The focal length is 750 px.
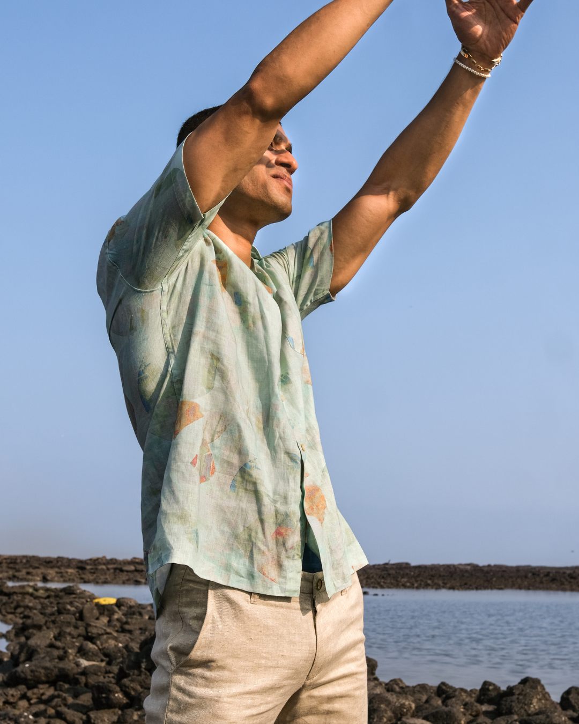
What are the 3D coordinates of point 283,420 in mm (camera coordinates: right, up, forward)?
(-11, -111, 1410)

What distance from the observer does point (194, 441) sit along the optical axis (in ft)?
4.28

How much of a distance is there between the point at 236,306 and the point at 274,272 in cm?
28

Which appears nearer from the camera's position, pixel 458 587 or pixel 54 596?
pixel 54 596

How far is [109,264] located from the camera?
1.48 meters

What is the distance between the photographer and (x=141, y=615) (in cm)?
944

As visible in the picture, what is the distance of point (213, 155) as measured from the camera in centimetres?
135

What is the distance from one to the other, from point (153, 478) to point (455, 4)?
137cm

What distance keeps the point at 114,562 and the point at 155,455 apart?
74.1 feet

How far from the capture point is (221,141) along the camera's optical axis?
1.35 m

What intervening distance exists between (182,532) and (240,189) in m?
0.83

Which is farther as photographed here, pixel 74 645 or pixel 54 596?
pixel 54 596

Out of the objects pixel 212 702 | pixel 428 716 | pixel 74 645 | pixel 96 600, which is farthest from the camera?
pixel 96 600

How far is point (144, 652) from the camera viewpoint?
539 centimetres

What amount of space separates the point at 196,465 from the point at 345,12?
0.87 metres

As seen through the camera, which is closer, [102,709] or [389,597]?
[102,709]

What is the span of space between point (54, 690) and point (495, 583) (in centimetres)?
1357

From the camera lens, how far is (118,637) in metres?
7.02

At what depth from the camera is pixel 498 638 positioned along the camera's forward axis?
25.2ft

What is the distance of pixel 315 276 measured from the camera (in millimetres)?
1884

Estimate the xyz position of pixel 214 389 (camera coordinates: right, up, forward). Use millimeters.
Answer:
(-137, -49, 1362)

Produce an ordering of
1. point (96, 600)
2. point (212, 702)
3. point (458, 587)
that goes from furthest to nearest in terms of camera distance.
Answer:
1. point (458, 587)
2. point (96, 600)
3. point (212, 702)

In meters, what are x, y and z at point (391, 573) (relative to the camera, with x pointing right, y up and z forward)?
(2.79, -5.80, 20.50)
